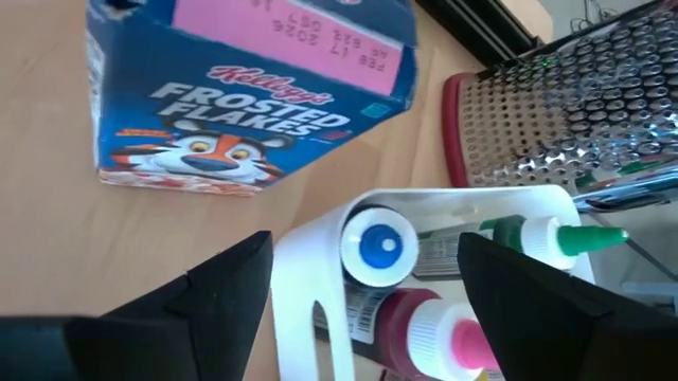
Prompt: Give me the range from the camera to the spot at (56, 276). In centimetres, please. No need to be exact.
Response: 14 cm

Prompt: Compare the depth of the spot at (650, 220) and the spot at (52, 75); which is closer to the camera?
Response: the spot at (52, 75)

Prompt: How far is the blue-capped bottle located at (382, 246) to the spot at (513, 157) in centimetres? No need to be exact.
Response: 18 cm

